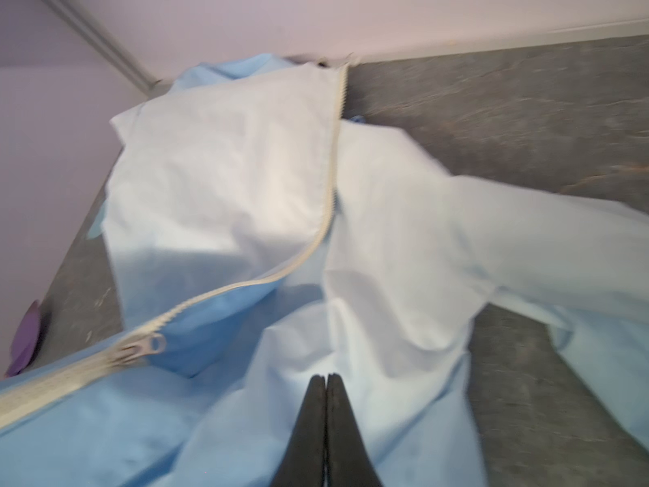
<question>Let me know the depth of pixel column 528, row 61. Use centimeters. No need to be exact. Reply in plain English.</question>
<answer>Seen from the camera, pixel column 528, row 61 lies at a depth of 32 centimeters.</answer>
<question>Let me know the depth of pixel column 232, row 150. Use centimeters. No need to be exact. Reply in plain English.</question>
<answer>Seen from the camera, pixel column 232, row 150 lies at a depth of 29 centimeters.</answer>
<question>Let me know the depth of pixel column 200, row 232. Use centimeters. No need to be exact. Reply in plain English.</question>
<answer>Seen from the camera, pixel column 200, row 232 lies at a depth of 28 centimeters.</answer>
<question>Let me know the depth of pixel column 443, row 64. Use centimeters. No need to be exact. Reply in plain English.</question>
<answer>Seen from the camera, pixel column 443, row 64 lies at a depth of 36 centimeters.</answer>
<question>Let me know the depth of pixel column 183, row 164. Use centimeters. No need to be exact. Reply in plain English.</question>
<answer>Seen from the camera, pixel column 183, row 164 lies at a depth of 29 centimeters.</answer>
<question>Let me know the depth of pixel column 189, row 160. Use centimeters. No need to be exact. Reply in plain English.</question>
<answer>Seen from the camera, pixel column 189, row 160 lies at a depth of 29 centimeters.</answer>
